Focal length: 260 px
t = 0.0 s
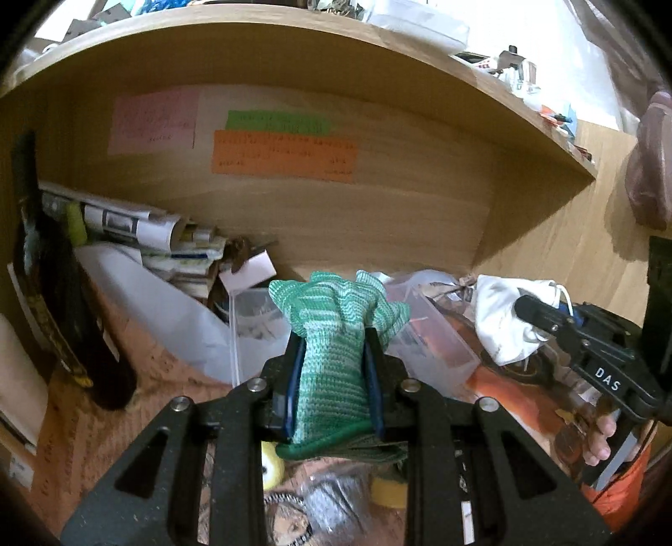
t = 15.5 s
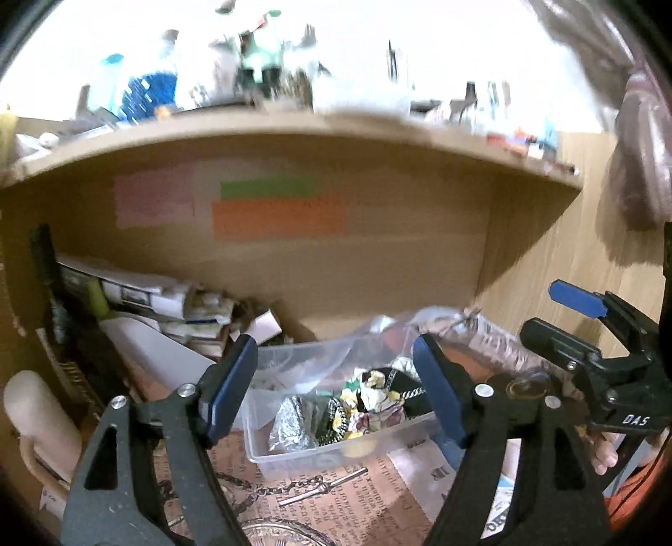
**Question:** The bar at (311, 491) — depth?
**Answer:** 19.5 cm

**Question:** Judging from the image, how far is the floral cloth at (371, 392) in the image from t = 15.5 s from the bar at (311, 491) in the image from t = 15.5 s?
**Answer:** 13.2 cm

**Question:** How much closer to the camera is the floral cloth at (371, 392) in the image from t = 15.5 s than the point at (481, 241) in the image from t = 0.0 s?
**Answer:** 23.5 cm

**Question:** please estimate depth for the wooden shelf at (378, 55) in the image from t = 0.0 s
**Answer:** 12.6 cm

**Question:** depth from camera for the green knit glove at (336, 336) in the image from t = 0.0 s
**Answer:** 9.2 cm

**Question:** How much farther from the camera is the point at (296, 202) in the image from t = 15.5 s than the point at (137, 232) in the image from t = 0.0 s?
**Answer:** 17.3 cm

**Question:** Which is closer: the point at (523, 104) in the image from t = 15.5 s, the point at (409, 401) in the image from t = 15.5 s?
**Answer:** The point at (409, 401) in the image from t = 15.5 s

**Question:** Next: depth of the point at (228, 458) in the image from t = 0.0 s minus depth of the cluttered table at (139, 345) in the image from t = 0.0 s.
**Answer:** -15.1 cm

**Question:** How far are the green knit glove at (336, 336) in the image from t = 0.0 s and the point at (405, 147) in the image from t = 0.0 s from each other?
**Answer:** 36.3 cm

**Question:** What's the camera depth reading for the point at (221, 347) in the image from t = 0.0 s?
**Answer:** 28.2 cm

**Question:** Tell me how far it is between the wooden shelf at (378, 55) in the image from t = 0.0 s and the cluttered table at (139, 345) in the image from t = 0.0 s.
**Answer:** 32.3 cm

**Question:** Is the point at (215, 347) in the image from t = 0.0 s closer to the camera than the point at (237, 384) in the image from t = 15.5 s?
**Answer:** No

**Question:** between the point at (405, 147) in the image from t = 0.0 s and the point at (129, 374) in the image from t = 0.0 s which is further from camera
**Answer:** The point at (405, 147) in the image from t = 0.0 s

